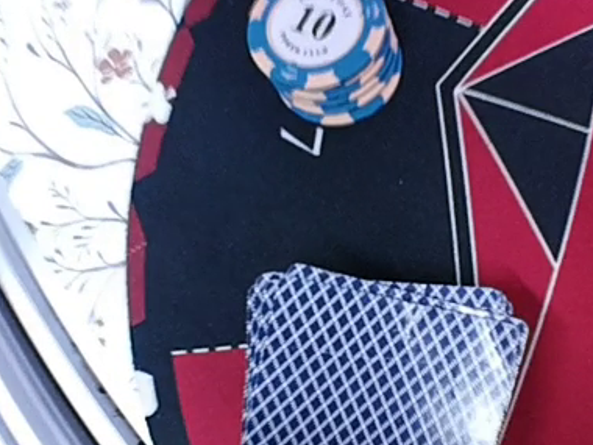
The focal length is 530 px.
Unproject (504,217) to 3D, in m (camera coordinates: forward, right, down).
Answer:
(0.142, 0.059, -0.002)

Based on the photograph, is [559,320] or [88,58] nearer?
[559,320]

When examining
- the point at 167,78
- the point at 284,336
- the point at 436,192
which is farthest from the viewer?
the point at 167,78

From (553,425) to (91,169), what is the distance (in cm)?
17.2

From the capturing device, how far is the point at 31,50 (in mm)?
198

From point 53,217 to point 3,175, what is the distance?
0.113 feet

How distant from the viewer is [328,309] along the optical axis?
0.127 meters

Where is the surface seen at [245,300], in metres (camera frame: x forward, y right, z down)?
(0.158, -0.015, 0.023)

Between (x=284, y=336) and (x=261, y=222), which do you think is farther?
(x=261, y=222)

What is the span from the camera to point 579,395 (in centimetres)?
13.0

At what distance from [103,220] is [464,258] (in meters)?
0.119

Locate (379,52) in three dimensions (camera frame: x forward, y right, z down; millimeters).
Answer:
(140, 22, -47)

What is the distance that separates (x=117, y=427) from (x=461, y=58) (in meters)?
0.175

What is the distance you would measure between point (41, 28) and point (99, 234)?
97 mm

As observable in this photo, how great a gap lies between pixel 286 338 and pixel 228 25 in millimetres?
107

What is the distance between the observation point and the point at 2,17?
0.207 meters

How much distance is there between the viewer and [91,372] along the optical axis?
7.31 inches

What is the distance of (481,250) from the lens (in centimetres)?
14.3

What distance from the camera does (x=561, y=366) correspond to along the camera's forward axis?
133mm

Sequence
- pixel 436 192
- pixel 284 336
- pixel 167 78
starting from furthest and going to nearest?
pixel 167 78
pixel 436 192
pixel 284 336

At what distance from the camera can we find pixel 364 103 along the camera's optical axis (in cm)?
15.1

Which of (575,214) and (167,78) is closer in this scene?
(575,214)

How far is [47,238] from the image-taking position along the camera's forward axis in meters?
0.182
